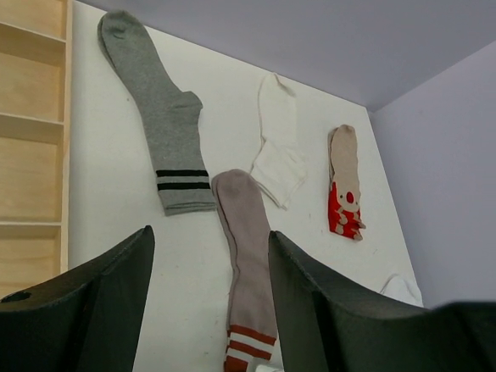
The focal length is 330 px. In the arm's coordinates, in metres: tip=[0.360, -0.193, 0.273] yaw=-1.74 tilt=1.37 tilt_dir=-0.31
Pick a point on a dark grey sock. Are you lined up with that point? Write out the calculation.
Dark grey sock: pixel (169, 109)
Spot straight below the gripper: (81, 302)
Offset right in the picture ≈ 0.065 m
Offset up in the picture ≈ 0.268 m
Picture right, in the arm's axes = (cos(yaw), sin(yaw)) = (cos(-1.74), sin(-1.74)) = (-0.168, -0.986)
Picture up, in the arm's axes = (-sin(yaw), cos(yaw)) = (0.986, -0.168)
Move = offset right × picture right + offset up × picture up = 0.065 × (-0.168, -0.986) + 0.268 × (0.986, -0.168) = (0.253, -0.109) m
New position = tip + move = (0.360, -0.193) + (0.253, -0.109) = (0.613, -0.302) m
Distance to move = √(0.253² + (-0.109)²) = 0.275 m
Lined up (within 0.02 m)? 0.275 ≥ 0.02, so no
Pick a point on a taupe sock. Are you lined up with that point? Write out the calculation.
Taupe sock: pixel (252, 328)
Spot straight below the gripper: (81, 302)
Offset right in the picture ≈ 0.222 m
Offset up in the picture ≈ -0.014 m
Picture right, in the arm's axes = (cos(yaw), sin(yaw)) = (cos(-1.74), sin(-1.74)) = (-0.168, -0.986)
Picture up, in the arm's axes = (-sin(yaw), cos(yaw)) = (0.986, -0.168)
Move = offset right × picture right + offset up × picture up = 0.222 × (-0.168, -0.986) + (-0.014) × (0.986, -0.168) = (-0.051, -0.217) m
New position = tip + move = (0.360, -0.193) + (-0.051, -0.217) = (0.309, -0.410) m
Distance to move = √((-0.051)² + (-0.217)²) = 0.223 m
Lined up (within 0.02 m)? 0.223 ≥ 0.02, so no
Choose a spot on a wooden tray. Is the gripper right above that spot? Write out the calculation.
Wooden tray: pixel (13, 36)
Spot straight below the gripper: (81, 302)
Offset right in the picture ≈ -0.131 m
Offset up in the picture ≈ 0.265 m
Picture right, in the arm's axes = (cos(yaw), sin(yaw)) = (cos(-1.74), sin(-1.74)) = (-0.168, -0.986)
Picture up, in the arm's axes = (-sin(yaw), cos(yaw)) = (0.986, -0.168)
Move = offset right × picture right + offset up × picture up = -0.131 × (-0.168, -0.986) + 0.265 × (0.986, -0.168) = (0.283, 0.085) m
New position = tip + move = (0.360, -0.193) + (0.283, 0.085) = (0.643, -0.108) m
Distance to move = √(0.283² + 0.085²) = 0.295 m
Lined up (within 0.02 m)? 0.295 ≥ 0.02, so no
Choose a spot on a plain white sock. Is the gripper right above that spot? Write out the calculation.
Plain white sock: pixel (280, 173)
Spot straight below the gripper: (81, 302)
Offset right in the picture ≈ 0.274 m
Offset up in the picture ≈ 0.232 m
Picture right, in the arm's axes = (cos(yaw), sin(yaw)) = (cos(-1.74), sin(-1.74)) = (-0.168, -0.986)
Picture up, in the arm's axes = (-sin(yaw), cos(yaw)) = (0.986, -0.168)
Move = offset right × picture right + offset up × picture up = 0.274 × (-0.168, -0.986) + 0.232 × (0.986, -0.168) = (0.183, -0.309) m
New position = tip + move = (0.360, -0.193) + (0.183, -0.309) = (0.543, -0.502) m
Distance to move = √(0.183² + (-0.309)²) = 0.359 m
Lined up (within 0.02 m)? 0.359 ≥ 0.02, so no
